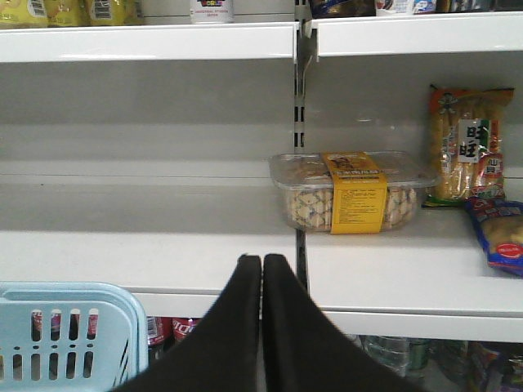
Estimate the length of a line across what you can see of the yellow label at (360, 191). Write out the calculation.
True size ≈ 7.3 cm
Edges: (334, 193), (387, 190)
Size in the image = √((387 − 334)² + (193 − 190)²) = 53 px
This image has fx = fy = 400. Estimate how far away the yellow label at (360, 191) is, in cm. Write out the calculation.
Depth = focal length × true size ÷ size in the image = 400 × 7.3 ÷ 53 = 55.1 cm
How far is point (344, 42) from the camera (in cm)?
34.0
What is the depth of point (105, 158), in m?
0.812
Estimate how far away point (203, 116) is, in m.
0.761
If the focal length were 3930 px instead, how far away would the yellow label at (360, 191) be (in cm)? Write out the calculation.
Depth = focal length × true size ÷ size in the image = 3930 × 7.3 ÷ 53 = 541.3 cm
